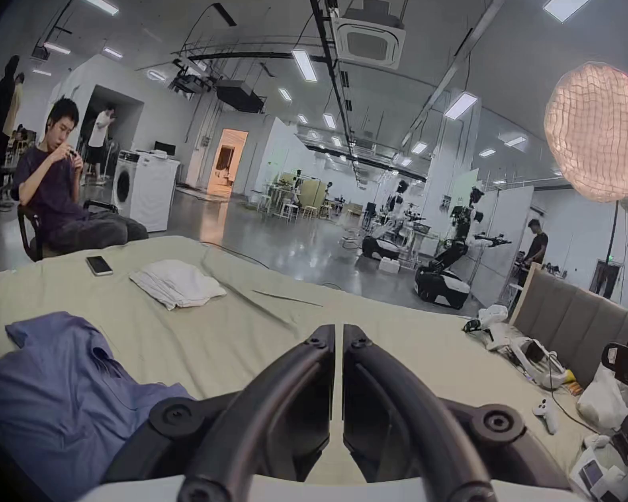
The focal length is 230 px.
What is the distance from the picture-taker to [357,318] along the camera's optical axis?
78.3 centimetres

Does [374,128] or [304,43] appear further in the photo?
[374,128]

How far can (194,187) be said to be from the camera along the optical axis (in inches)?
249.37

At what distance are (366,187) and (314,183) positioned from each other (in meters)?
1.710

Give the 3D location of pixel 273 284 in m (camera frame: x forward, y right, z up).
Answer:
(0.890, -0.161, -0.133)

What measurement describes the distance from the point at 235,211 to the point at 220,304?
4654 millimetres

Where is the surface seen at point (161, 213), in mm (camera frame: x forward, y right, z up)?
(2171, -1731, 386)

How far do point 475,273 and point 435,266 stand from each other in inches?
44.49

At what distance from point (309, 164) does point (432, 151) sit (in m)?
3.971

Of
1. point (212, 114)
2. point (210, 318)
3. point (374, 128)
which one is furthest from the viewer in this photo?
point (374, 128)

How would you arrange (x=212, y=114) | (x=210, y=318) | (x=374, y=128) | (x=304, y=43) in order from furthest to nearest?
1. (x=374, y=128)
2. (x=212, y=114)
3. (x=304, y=43)
4. (x=210, y=318)

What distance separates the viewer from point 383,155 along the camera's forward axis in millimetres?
6962

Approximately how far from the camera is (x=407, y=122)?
20.385ft

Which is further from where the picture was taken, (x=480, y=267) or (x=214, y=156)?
(x=214, y=156)

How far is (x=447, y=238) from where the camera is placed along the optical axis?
2.522 m

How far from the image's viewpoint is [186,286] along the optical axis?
60.7 cm

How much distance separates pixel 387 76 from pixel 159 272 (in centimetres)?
679.6

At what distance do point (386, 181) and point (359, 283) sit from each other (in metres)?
5.118

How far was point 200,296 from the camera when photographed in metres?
0.610

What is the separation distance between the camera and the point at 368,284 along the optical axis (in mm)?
2670

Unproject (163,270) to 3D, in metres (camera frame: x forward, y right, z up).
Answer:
(0.632, -0.489, -0.071)

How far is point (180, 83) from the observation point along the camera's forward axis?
4.756m

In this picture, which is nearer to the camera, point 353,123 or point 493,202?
point 493,202
